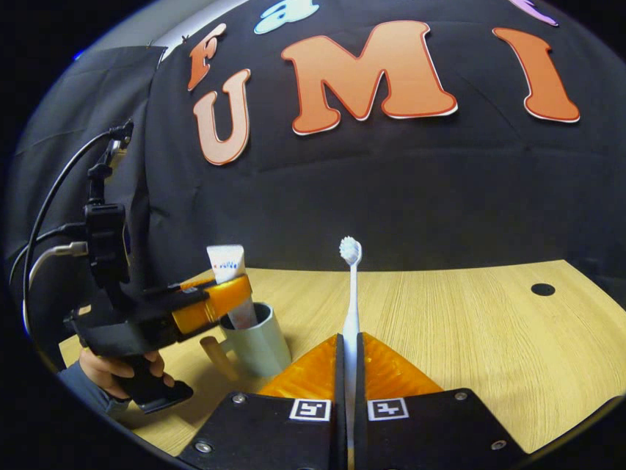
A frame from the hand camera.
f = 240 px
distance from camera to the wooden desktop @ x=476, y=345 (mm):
218
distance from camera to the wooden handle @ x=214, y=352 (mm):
217
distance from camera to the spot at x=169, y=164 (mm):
786
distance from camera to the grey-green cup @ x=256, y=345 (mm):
233
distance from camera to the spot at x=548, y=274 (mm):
291
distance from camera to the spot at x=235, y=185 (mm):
664
